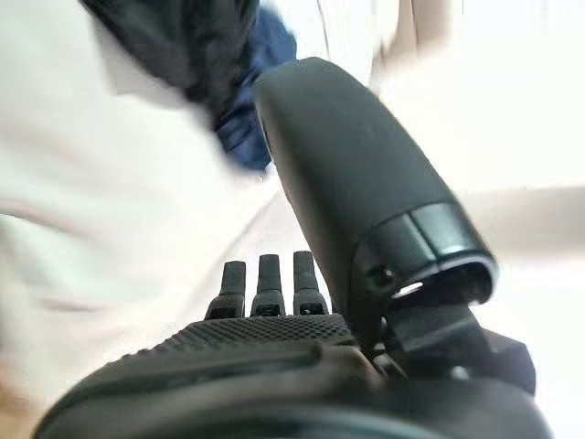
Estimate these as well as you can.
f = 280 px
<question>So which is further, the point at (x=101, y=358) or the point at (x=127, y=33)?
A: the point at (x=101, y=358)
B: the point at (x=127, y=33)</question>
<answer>A</answer>
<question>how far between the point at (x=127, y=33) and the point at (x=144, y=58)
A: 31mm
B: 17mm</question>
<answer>A</answer>
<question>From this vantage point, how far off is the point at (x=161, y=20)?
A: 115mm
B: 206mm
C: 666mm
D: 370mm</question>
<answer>D</answer>
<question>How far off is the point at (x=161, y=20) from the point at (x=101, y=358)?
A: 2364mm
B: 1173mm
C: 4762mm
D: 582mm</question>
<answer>D</answer>
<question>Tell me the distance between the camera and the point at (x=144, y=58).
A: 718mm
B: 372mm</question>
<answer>B</answer>
